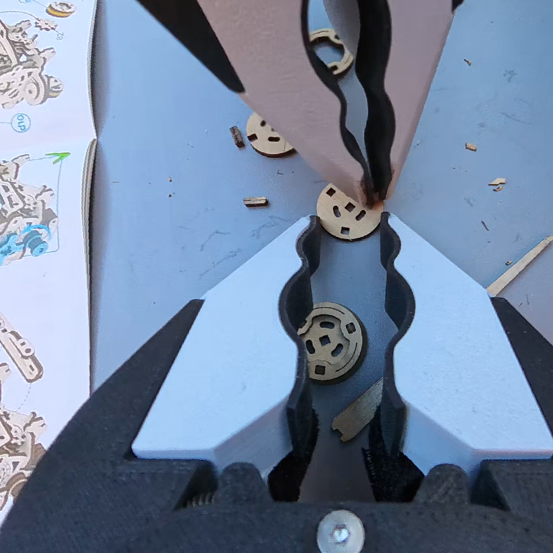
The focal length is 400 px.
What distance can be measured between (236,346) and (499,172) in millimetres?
125

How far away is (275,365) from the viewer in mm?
81

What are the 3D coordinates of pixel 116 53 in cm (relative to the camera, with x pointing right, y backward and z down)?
(-6.9, -19.3, -10.2)

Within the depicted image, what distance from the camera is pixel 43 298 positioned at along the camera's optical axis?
0.17 metres

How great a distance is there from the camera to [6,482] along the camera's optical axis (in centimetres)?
15.6

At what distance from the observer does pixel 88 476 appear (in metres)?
0.07

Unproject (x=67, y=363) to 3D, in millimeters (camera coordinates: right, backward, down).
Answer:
(-71, -161, 30)

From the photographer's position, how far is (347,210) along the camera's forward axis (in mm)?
151

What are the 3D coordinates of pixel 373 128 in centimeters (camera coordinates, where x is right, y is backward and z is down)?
(3.2, -12.5, -4.9)

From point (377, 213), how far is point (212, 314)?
81 mm

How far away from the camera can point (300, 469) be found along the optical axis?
0.445ft

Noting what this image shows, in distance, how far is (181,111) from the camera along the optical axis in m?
0.18

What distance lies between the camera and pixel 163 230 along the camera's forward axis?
167 millimetres

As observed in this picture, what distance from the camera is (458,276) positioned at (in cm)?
9.5

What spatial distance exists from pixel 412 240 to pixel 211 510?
82 mm
